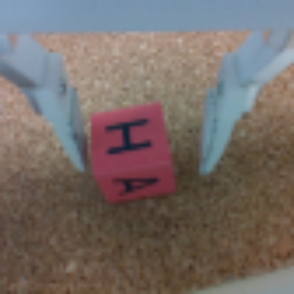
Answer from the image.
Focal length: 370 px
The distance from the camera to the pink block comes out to 160mm.
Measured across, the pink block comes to 34mm.
